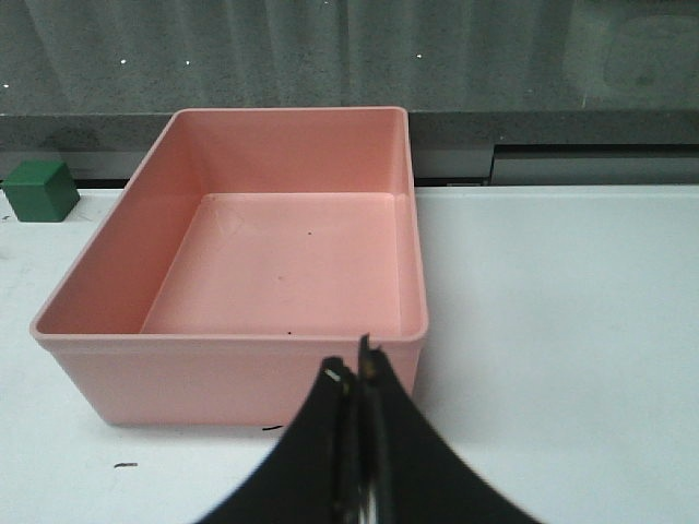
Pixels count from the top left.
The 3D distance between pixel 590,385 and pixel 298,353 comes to 22.7 cm.
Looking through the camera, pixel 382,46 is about 72.1 cm away.
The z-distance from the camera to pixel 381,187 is 60.0 cm.
